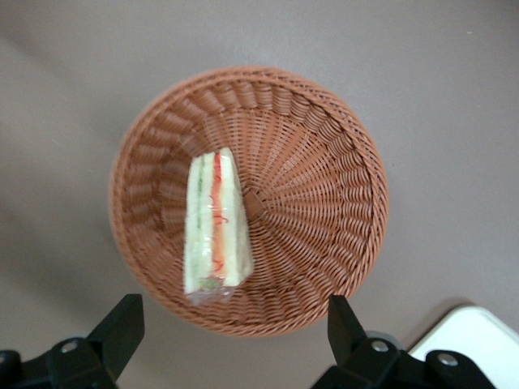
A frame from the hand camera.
more remote of the tray at (478, 335) and the sandwich at (215, 223): tray
the sandwich at (215, 223) longest visible dimension (cm): 15.3
the sandwich at (215, 223) real width (cm): 6.4
the tray at (478, 335) to the basket at (324, 203) straight line (cm): 27.7
